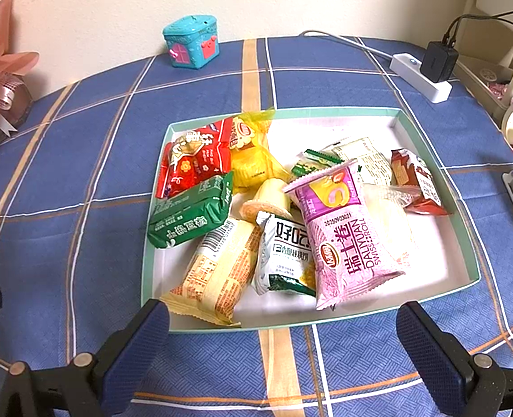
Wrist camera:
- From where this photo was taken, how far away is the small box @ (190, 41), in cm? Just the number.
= 38.9
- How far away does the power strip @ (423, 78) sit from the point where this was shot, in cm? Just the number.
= 35.4
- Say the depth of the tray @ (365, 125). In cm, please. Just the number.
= 31.8
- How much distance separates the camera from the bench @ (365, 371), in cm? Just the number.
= 17.6
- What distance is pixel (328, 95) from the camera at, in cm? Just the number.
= 36.4
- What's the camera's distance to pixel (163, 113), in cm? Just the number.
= 37.0
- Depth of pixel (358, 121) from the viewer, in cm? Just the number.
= 31.5
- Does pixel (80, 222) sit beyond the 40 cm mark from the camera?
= no
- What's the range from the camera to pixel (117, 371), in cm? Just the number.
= 6.2
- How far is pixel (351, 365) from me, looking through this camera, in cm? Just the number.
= 18.1
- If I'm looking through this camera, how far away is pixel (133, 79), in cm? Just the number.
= 44.9
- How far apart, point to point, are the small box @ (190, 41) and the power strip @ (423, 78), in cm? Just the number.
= 39.0
